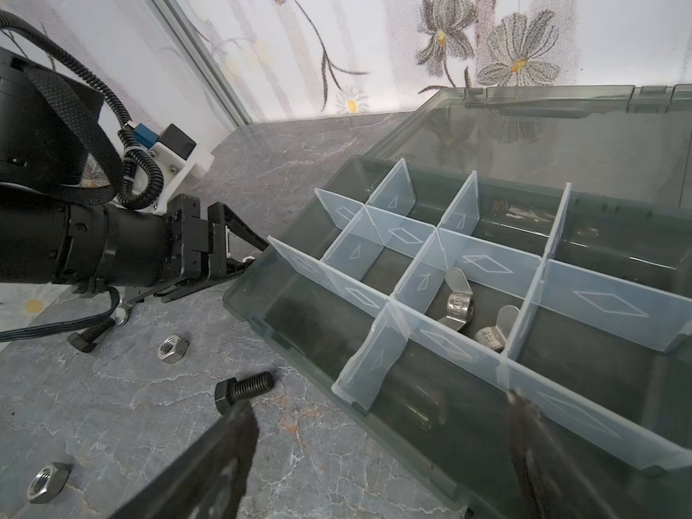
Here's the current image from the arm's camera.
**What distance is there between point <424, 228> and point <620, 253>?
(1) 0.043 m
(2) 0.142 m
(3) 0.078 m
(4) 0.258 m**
(2)

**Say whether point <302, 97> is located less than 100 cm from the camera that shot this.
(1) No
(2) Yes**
(2)

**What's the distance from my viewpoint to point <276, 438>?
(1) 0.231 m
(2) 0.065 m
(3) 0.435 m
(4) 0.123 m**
(1)

